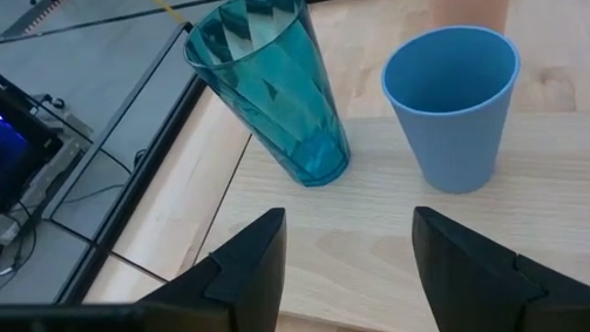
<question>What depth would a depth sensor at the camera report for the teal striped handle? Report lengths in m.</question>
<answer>I can't answer that: there isn't a teal striped handle in the photo.</answer>
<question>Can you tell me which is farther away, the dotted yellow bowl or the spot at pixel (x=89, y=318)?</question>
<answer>I can't see the dotted yellow bowl here.</answer>
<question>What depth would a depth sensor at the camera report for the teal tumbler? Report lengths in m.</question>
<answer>Approximately 0.247 m.</answer>
